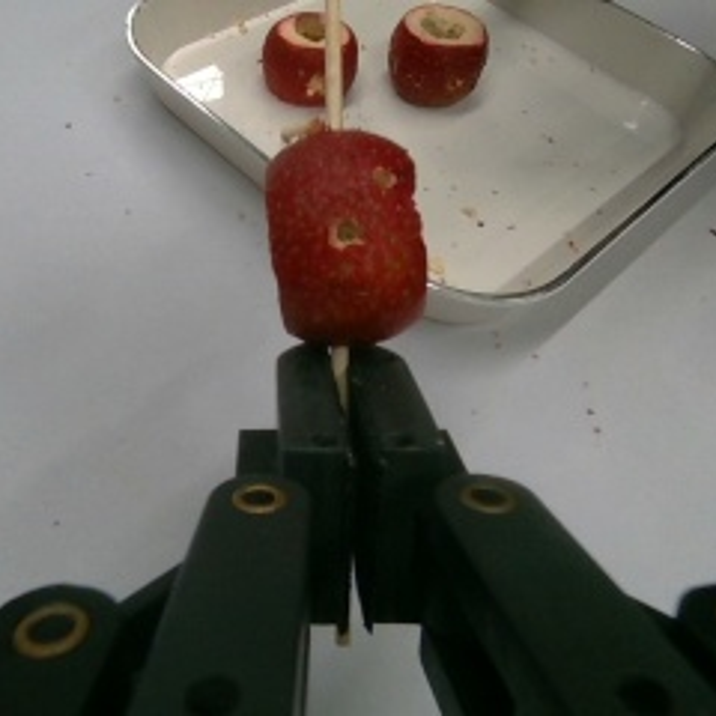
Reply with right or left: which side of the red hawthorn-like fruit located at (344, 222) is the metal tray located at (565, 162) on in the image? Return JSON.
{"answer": "right"}
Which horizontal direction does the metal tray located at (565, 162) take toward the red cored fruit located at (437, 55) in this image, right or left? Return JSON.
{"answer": "left"}
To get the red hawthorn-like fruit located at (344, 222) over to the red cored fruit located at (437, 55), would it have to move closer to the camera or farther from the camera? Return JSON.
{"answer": "farther"}
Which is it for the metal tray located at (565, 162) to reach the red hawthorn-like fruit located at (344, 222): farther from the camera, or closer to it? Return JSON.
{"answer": "closer"}
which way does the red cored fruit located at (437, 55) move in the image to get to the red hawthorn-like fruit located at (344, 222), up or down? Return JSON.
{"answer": "down"}
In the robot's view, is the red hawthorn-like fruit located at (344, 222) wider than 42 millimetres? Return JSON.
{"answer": false}
